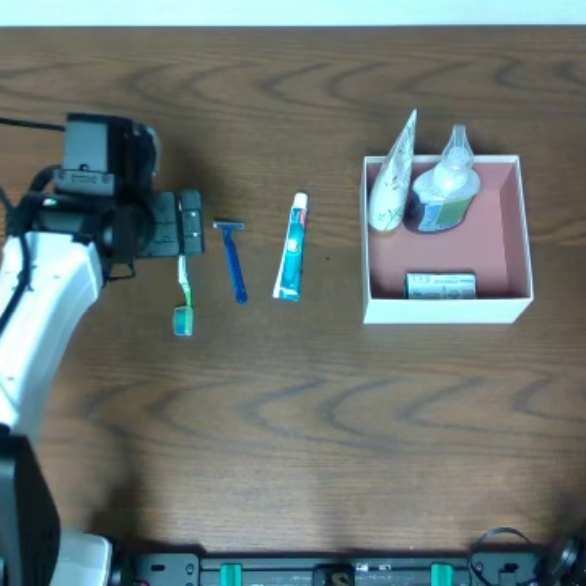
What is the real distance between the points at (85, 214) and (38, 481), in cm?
21.6
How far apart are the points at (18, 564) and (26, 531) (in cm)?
1.8
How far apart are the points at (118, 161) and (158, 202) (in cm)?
10.3
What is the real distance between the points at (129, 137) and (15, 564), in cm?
37.3
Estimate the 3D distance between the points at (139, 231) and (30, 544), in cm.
33.4
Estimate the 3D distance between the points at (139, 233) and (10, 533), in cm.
34.3
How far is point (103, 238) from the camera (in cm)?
58.5
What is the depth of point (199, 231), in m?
0.769
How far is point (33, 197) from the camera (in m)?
0.591
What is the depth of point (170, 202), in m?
0.749
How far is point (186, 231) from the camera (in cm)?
77.1
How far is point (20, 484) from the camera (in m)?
0.423
